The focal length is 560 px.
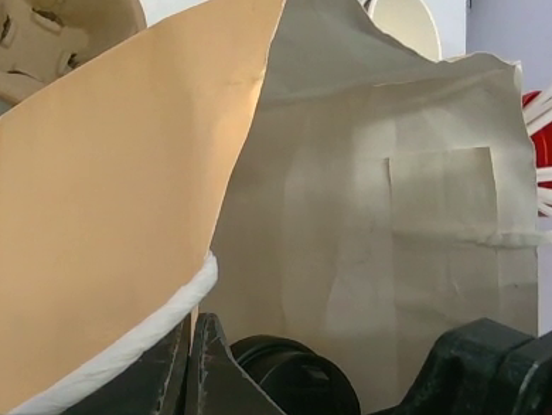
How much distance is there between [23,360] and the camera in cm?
24.3

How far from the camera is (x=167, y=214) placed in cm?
16.0

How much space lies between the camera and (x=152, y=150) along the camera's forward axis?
168mm

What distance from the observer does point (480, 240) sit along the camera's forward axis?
233 millimetres

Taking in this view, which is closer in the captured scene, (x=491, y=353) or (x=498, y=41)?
(x=491, y=353)

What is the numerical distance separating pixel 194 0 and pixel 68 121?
0.277 metres

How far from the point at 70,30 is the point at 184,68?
0.245m

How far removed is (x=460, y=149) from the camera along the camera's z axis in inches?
9.26

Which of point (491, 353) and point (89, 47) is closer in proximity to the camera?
point (491, 353)

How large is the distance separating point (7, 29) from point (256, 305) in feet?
0.755

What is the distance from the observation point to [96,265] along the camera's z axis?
0.191 meters

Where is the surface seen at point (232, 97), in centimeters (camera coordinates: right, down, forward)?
(-1.1, -2.7, 14.0)

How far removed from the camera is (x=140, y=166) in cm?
17.3

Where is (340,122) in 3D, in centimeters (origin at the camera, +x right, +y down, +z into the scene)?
(2.6, -3.5, 24.1)

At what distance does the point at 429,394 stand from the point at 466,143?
144 mm

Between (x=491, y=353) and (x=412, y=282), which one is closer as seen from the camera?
(x=491, y=353)

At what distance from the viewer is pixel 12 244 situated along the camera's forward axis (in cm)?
25.0
